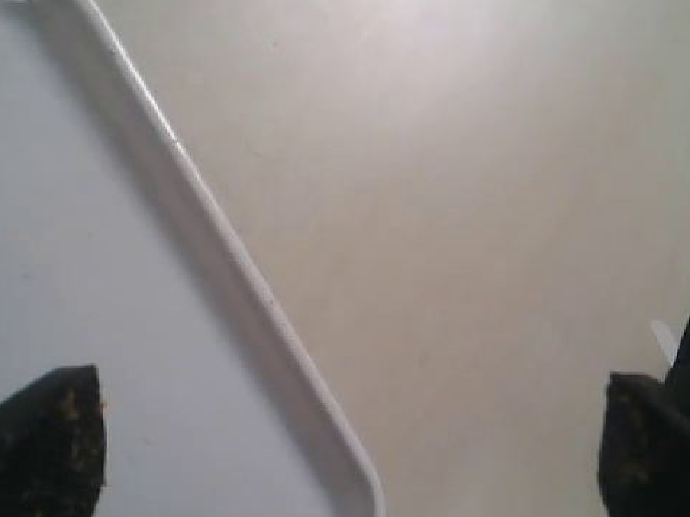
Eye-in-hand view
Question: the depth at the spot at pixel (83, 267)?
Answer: 22.8 cm

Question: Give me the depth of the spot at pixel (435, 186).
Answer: 35.7 cm

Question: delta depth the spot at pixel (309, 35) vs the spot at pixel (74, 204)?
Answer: 7.7 cm

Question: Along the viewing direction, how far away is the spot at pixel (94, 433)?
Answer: 11.8 cm

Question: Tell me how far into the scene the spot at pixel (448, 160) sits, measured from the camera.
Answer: 36.6 cm

